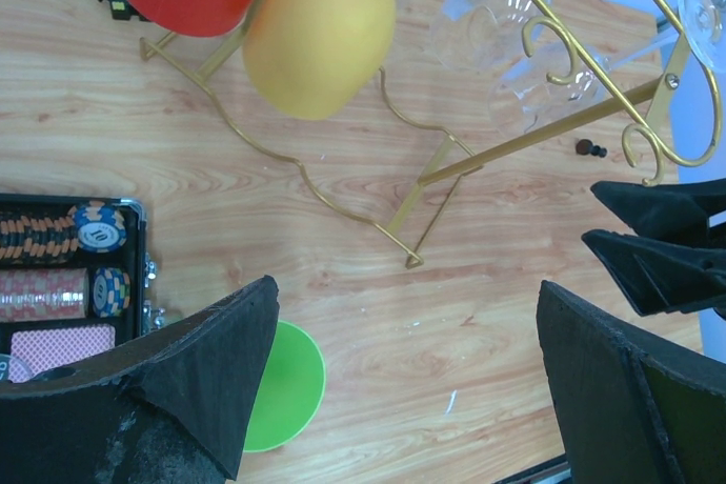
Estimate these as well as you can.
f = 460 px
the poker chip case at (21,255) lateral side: left
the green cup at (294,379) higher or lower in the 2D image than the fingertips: lower
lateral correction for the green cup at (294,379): left
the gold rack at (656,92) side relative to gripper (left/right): right
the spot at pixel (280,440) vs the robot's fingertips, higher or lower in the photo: lower
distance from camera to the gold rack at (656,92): 0.25 m
